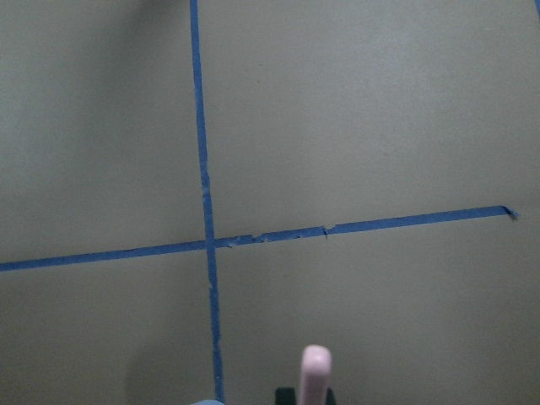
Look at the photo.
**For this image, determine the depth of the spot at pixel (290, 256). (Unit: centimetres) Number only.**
41.5

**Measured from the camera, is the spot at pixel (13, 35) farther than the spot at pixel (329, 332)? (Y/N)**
Y.

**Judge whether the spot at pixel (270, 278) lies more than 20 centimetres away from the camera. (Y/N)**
Y.

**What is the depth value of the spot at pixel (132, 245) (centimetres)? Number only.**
44.3

